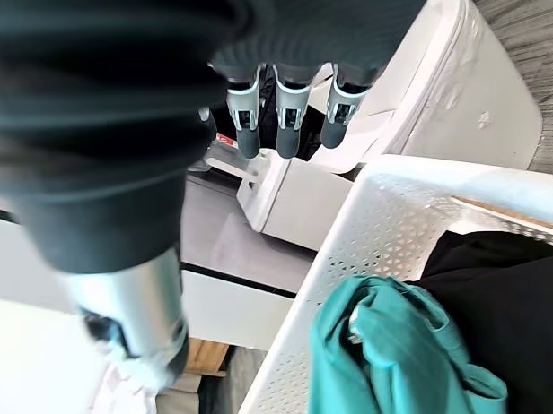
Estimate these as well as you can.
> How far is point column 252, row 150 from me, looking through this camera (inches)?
7.0 inches.
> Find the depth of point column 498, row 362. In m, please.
Depth: 0.169 meters.
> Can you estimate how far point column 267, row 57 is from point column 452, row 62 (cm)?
Straight line: 59.2 centimeters.
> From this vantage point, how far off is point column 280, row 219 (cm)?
Its depth is about 76.5 centimeters.
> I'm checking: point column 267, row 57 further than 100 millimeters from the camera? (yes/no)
no
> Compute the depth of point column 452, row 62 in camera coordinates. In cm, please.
That's 51.1 centimeters.
